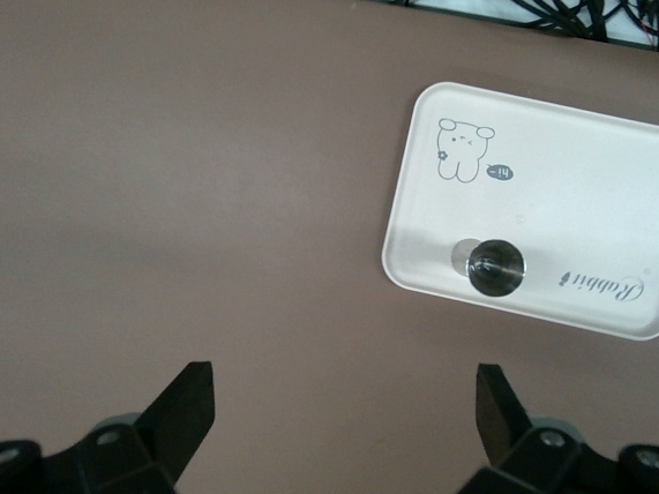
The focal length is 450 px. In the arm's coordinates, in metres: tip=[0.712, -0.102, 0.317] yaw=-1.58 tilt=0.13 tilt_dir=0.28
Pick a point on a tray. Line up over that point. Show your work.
Tray: at (600, 188)
Going straight down, the gripper lands at: (375, 290)
Offset right in the image ≈ 0.241 m
Offset up in the image ≈ 0.103 m
Image right, in the arm's axes = (cos(yaw), sin(yaw)) = (cos(-1.58), sin(-1.58)) = (-0.009, -1.000)
Image up, in the arm's axes = (-sin(yaw), cos(yaw)) = (1.000, -0.009)
Move = offset right × image right + offset up × image up = 0.241 × (-0.009, -1.000) + 0.103 × (1.000, -0.009) = (0.101, -0.242) m
New position = tip + move = (0.712, -0.102) + (0.101, -0.242) = (0.813, -0.344) m
Distance to move = √(0.101² + (-0.242)²) = 0.262 m
Lined up to begin with (within 0.02 m)? 0.262 ≥ 0.02, so no
